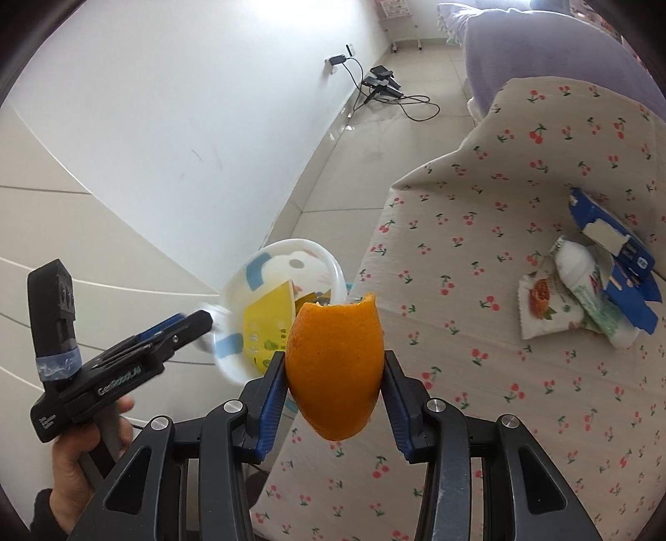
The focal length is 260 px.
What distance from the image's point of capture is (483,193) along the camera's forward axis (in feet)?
0.73

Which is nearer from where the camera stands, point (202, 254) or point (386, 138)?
point (202, 254)

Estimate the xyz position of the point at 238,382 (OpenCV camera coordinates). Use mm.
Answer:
(-101, 94, 245)

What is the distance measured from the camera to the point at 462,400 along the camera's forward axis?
0.525 ft

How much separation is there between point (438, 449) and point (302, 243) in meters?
0.27

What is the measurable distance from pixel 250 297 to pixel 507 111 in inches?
14.90

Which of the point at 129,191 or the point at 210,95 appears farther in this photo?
the point at 210,95

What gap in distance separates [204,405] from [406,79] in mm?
1855

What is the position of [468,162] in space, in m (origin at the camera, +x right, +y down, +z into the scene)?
(0.123, -0.120, 0.191)

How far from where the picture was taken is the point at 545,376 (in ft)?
0.46

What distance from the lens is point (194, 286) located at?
0.40m

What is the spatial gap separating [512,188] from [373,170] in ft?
2.23

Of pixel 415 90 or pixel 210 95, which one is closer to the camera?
pixel 210 95

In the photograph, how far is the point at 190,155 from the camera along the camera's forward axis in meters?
0.44

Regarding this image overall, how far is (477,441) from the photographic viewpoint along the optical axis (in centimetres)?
6.1

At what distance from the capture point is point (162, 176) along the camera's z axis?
0.39 meters

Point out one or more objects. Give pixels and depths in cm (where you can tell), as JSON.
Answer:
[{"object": "cherry-print cloth", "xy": [479, 200], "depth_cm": 22.5}, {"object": "orange peel", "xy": [337, 366], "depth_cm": 8.9}, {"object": "snack wrapper", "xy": [541, 308], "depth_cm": 15.2}, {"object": "bin", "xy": [333, 262], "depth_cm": 26.2}, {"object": "white bottle", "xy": [583, 279]}, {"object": "blue box", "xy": [616, 250]}]

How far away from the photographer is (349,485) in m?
0.16
